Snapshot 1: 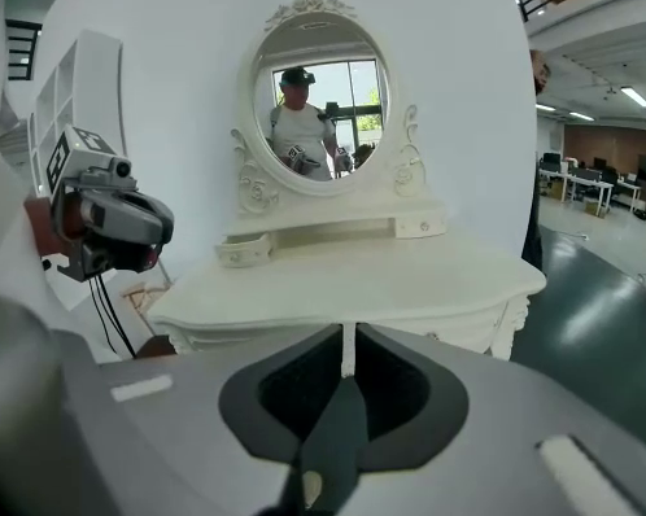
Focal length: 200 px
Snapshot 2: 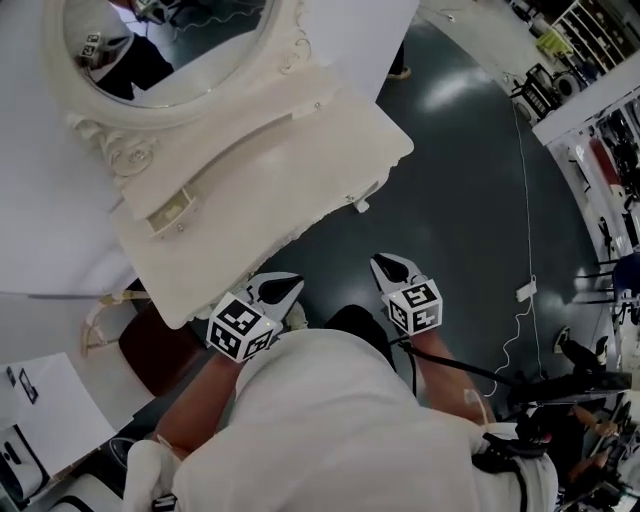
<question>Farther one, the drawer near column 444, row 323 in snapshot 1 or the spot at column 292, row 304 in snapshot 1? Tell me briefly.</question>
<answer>That's the spot at column 292, row 304 in snapshot 1.</answer>
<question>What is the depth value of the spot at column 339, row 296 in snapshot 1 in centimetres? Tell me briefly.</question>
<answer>I'd say 40.9 centimeters.</answer>
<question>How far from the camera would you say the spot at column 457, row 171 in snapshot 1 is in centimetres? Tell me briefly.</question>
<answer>It's roughly 57.0 centimeters from the lens.</answer>
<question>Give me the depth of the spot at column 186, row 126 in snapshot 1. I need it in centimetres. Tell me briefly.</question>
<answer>Close to 60.3 centimeters.</answer>
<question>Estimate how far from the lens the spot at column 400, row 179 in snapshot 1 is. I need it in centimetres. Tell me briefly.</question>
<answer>Roughly 58.4 centimeters.</answer>
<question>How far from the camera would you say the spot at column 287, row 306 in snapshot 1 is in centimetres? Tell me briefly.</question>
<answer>Around 40.9 centimeters.</answer>
